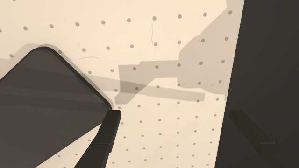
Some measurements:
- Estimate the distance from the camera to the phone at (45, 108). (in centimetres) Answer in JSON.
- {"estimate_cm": 11.3}
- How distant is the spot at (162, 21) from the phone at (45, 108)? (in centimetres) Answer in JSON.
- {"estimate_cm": 10.7}
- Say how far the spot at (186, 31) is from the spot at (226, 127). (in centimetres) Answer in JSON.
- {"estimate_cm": 121.5}
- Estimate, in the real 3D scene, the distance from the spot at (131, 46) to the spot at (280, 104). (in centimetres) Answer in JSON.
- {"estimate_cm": 133.6}
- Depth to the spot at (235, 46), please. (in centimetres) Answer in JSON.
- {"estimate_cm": 10.8}
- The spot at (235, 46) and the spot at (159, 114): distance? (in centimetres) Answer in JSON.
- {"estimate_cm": 7.9}
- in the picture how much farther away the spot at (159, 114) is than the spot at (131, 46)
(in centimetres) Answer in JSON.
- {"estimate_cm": 2.6}
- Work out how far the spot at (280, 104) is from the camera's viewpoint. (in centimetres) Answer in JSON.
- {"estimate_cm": 104.7}
